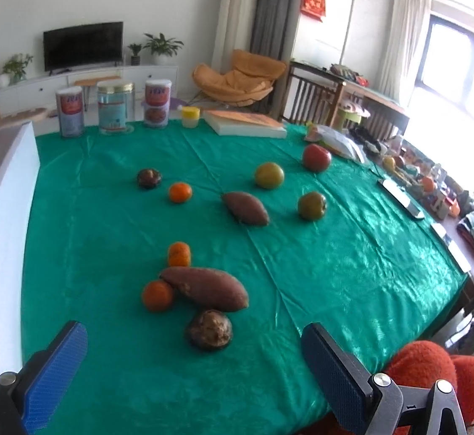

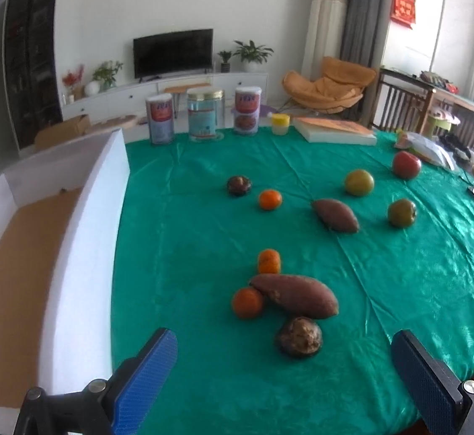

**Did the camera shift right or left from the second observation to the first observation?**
right

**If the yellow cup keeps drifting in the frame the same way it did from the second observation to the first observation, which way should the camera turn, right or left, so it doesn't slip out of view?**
left

